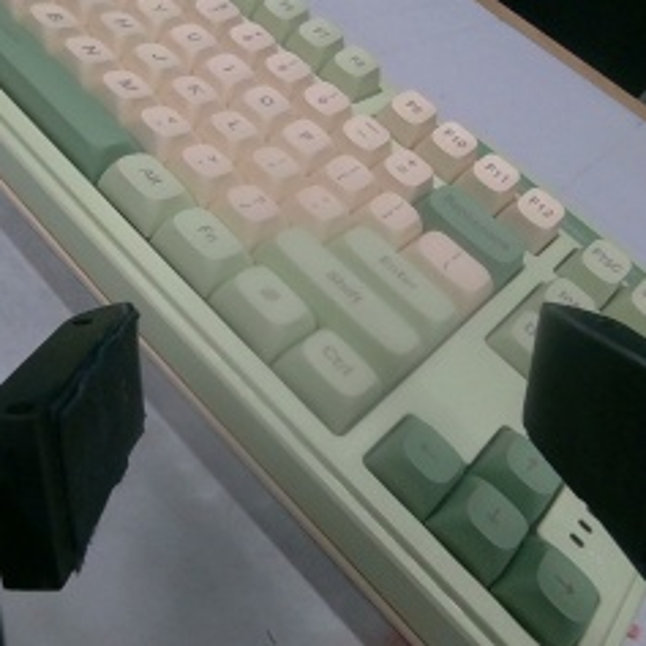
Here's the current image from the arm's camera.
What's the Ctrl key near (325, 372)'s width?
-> 0.02 m
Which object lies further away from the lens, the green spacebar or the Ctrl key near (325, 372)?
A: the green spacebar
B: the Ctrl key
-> A
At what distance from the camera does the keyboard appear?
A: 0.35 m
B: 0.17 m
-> B
